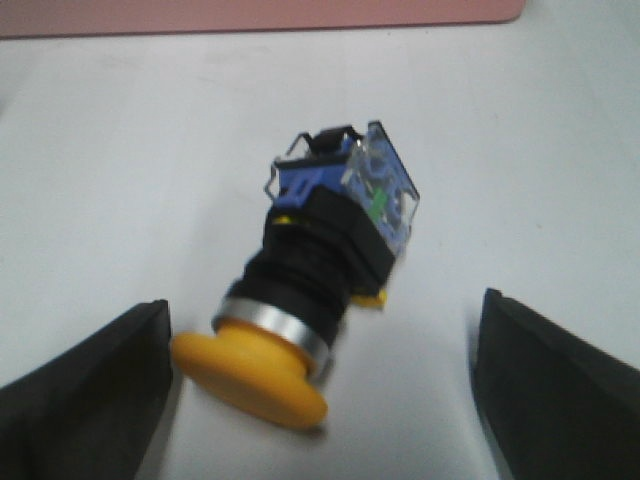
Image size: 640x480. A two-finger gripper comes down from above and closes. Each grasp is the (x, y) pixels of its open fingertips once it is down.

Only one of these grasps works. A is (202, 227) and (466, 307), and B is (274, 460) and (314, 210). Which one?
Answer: A

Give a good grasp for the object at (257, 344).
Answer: [[231, 262], [424, 315]]

